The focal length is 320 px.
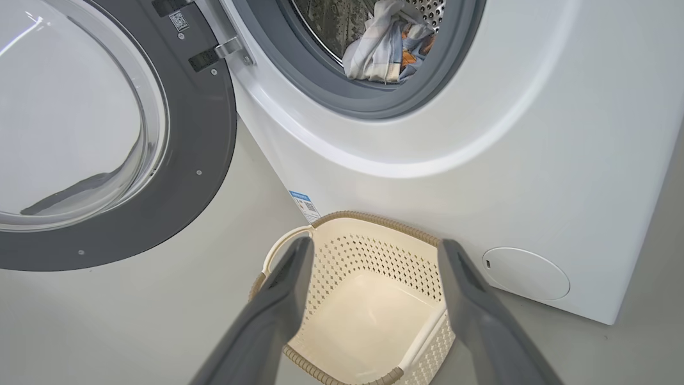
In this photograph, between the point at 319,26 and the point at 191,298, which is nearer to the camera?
the point at 319,26

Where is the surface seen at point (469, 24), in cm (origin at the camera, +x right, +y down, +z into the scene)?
(10.0, -13.2, 23.3)

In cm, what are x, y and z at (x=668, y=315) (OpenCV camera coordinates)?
(38.0, 14.4, 31.7)

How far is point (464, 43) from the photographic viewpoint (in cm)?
24.6

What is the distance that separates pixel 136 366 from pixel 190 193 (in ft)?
1.254

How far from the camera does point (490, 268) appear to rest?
38.6cm

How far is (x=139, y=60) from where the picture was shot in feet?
1.271

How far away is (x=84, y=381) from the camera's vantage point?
617 millimetres

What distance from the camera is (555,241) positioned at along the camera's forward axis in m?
0.289

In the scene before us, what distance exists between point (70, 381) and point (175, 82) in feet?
2.155

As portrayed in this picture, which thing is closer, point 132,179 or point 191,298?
point 132,179

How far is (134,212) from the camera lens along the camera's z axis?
1.509 ft

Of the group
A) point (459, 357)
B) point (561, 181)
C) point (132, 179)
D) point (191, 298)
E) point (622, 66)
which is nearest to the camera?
point (622, 66)

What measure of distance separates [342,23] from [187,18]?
21.8 centimetres

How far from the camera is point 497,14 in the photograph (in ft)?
0.710

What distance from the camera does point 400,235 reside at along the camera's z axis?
0.443m

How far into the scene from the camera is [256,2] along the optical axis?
1.289ft

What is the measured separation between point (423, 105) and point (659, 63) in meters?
0.187

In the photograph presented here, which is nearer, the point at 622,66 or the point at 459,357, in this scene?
the point at 622,66

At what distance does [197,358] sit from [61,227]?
0.304 m

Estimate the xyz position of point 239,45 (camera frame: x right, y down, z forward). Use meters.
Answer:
(-0.141, -0.203, 0.437)

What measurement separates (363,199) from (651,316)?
1.278 ft

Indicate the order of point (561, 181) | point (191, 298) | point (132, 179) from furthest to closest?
point (191, 298) > point (132, 179) > point (561, 181)
